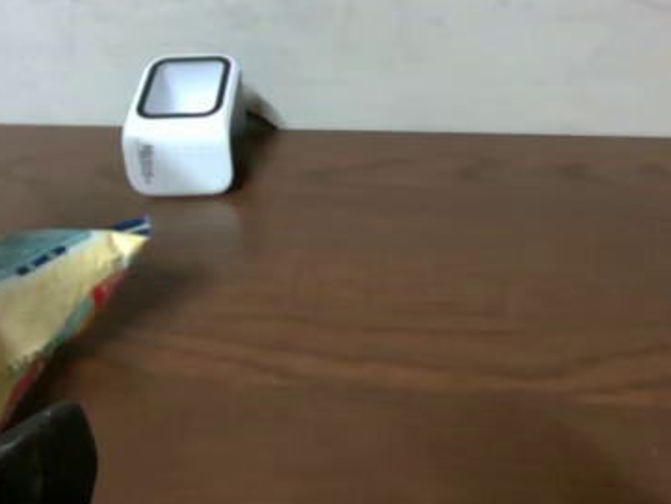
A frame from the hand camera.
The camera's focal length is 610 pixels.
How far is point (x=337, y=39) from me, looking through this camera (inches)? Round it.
22 in

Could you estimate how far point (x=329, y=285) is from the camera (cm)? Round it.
40 cm

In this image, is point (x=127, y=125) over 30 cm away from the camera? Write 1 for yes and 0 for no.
1

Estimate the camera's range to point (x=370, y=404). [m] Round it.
0.31 m

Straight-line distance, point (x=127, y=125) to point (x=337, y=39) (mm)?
204 mm

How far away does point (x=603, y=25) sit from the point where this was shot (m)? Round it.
0.50 m

